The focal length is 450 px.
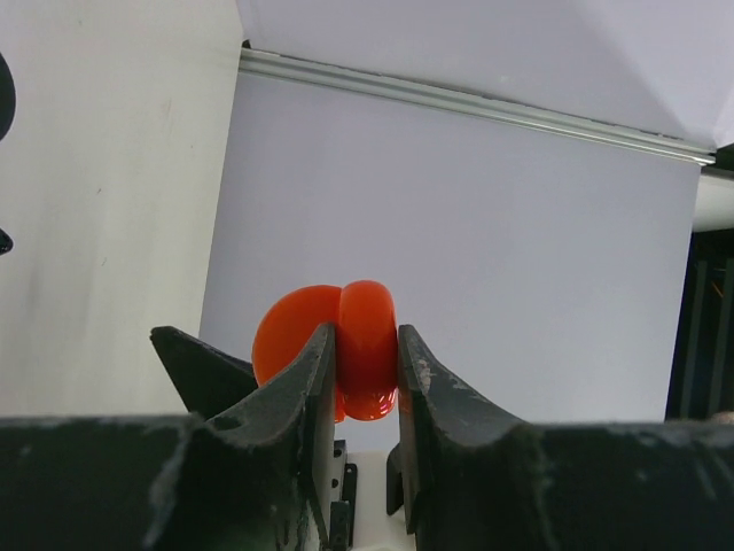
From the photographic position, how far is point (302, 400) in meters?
0.09

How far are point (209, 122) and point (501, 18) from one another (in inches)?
16.55

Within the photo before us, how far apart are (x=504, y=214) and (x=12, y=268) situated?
759 millimetres

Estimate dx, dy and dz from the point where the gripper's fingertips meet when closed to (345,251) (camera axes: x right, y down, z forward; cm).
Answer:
(-4.9, -6.0, 65.5)

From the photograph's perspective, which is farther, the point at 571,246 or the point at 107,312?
the point at 571,246

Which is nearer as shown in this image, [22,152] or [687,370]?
[22,152]

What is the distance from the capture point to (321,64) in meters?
0.78

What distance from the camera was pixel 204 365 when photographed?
0.828 ft

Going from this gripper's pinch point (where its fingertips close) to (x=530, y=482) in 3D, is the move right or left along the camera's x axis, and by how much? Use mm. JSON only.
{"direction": "right", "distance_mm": 16}

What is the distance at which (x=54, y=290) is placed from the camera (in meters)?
0.28

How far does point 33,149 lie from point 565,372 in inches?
34.29

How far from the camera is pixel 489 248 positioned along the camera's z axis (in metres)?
0.84

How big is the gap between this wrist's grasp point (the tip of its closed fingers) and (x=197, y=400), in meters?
0.16

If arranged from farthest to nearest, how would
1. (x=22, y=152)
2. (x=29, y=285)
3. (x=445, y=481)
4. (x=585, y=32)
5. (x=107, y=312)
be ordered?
(x=585, y=32) → (x=107, y=312) → (x=29, y=285) → (x=22, y=152) → (x=445, y=481)

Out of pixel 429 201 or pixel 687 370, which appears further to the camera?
pixel 687 370

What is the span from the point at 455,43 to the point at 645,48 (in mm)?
269

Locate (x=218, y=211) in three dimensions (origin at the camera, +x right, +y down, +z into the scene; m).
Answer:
(-0.270, -0.109, 0.773)

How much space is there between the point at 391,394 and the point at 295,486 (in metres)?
0.07

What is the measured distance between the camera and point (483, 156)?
84.1cm

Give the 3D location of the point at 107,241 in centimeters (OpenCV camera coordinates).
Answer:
(-20.8, -2.6, 34.5)

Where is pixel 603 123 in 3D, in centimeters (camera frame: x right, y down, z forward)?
(44.3, -29.2, 85.6)

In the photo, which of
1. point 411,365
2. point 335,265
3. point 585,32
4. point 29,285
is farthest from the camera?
point 335,265

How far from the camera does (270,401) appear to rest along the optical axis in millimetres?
86

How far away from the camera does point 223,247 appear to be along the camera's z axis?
77.4 cm

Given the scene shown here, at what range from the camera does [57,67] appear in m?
0.25

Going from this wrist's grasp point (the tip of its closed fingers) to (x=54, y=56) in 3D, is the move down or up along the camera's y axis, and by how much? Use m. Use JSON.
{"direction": "up", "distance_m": 0.142}

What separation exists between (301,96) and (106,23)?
1.717ft
